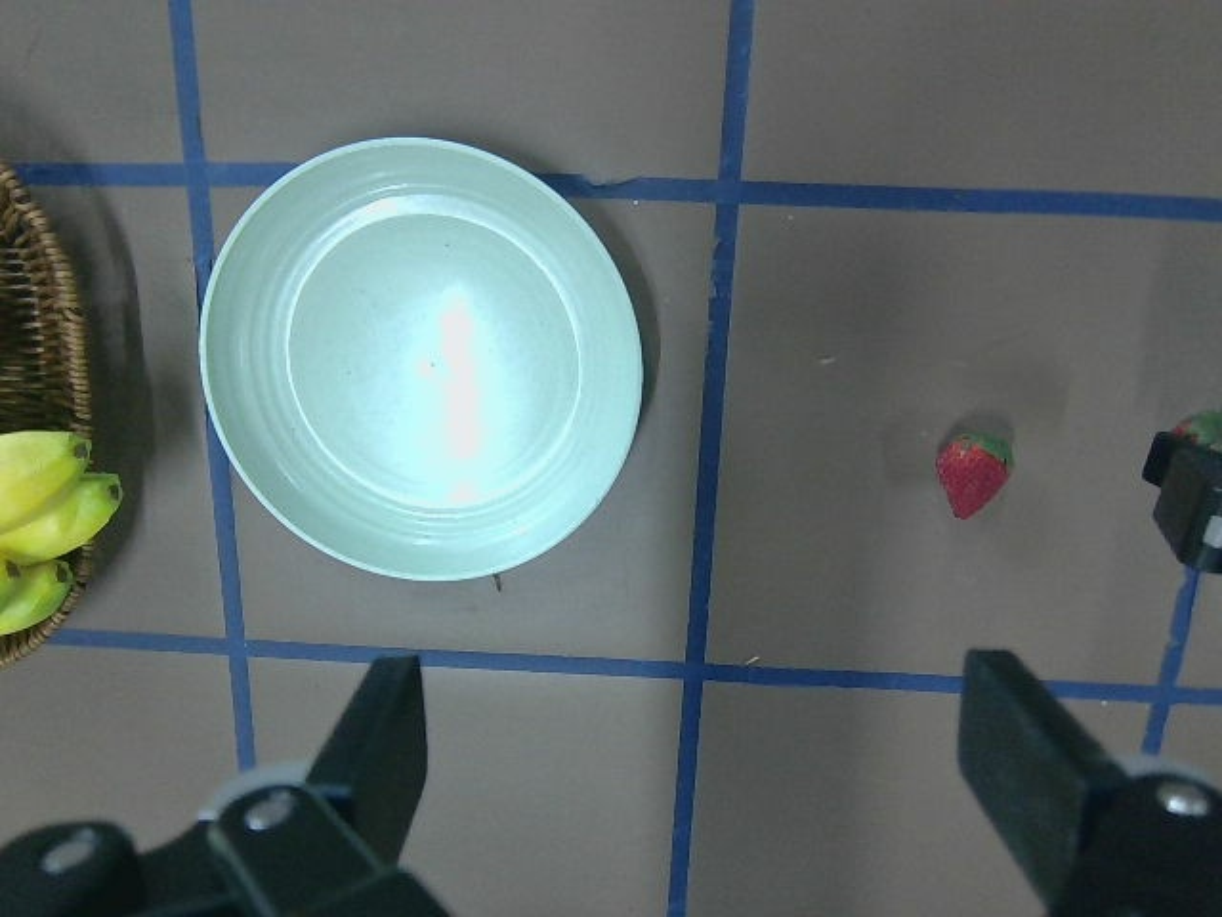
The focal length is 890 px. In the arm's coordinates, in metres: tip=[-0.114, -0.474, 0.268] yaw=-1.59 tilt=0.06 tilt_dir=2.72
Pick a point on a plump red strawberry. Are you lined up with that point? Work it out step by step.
Plump red strawberry: pixel (974, 467)
Spot straight below the gripper: (675, 391)
Error right in the picture ~ 0.132 m
Error up in the picture ~ -0.029 m
Picture right, in the arm's axes = (cos(yaw), sin(yaw)) = (cos(-1.59), sin(-1.59)) = (-0.019, -1.000)
Picture up, in the arm's axes = (-sin(yaw), cos(yaw)) = (1.000, -0.019)
Move = error right * picture right + error up * picture up = 0.132 * (-0.019, -1.000) + (-0.029) * (1.000, -0.019) = (-0.032, -0.131) m
Target = tip + move = (-0.114, -0.474) + (-0.032, -0.131) = (-0.146, -0.605) m
Distance to move = sqrt((-0.032)**2 + (-0.131)**2) = 0.135 m
Lined up (within 0.02 m)? 0.135 >= 0.02, so no
